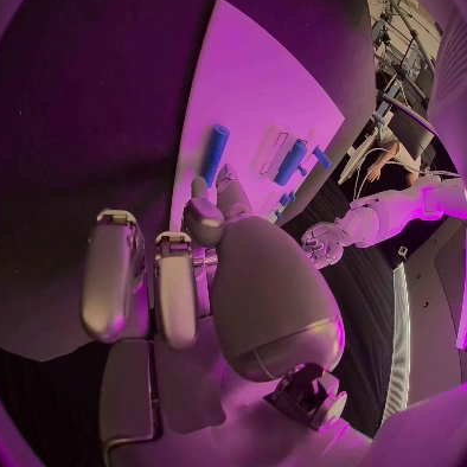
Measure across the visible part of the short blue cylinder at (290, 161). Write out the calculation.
Real span: about 6.1 cm
Edges: (277, 182), (303, 143)
Span in the image = sqrt((303 - 277)^2 + (182 - 143)^2) = 47 px
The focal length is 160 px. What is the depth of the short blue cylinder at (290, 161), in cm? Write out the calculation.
Depth = focal length * real span / span in the image = 160 * 6.1 / 47 = 20.8 cm
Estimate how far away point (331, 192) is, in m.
2.05
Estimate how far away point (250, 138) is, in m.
0.16
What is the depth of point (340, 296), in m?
1.17
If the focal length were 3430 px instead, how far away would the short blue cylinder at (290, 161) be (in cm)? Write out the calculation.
Depth = focal length * real span / span in the image = 3430 * 6.1 / 47 = 445.2 cm
